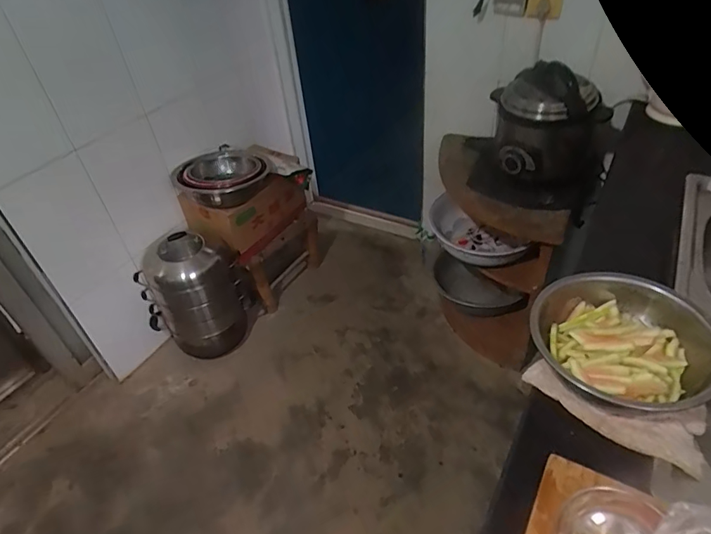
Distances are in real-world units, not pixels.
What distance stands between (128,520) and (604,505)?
56.63 inches

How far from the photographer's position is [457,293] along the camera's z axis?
65.53 inches

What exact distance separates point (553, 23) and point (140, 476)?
1832 millimetres

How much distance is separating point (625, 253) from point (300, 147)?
4.068ft

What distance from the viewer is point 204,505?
1386 millimetres

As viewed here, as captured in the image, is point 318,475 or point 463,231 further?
point 463,231

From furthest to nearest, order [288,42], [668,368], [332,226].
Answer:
[332,226], [288,42], [668,368]

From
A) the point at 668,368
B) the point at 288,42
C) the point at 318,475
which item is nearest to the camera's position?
the point at 668,368

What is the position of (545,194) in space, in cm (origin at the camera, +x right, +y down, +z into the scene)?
(50.0, -19.1, 122.1)

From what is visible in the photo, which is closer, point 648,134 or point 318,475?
point 648,134

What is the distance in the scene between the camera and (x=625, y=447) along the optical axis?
554mm

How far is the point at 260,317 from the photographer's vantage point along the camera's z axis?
1.896 metres

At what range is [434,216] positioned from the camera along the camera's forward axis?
159.1 centimetres

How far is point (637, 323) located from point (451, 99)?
1.081 meters

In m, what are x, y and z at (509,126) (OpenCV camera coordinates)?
(0.423, -0.385, 1.272)

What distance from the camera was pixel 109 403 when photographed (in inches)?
67.80

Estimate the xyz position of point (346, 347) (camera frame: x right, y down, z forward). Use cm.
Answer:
(-3.4, 29.8, 170.8)

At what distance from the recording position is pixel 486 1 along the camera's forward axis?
1.285 m

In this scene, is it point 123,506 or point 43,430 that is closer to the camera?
point 123,506

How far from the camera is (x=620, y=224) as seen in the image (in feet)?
4.522

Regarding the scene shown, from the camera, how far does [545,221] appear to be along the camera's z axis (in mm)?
1213

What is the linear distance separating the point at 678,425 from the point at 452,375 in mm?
1056

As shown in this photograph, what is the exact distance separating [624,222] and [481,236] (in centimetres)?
41.7
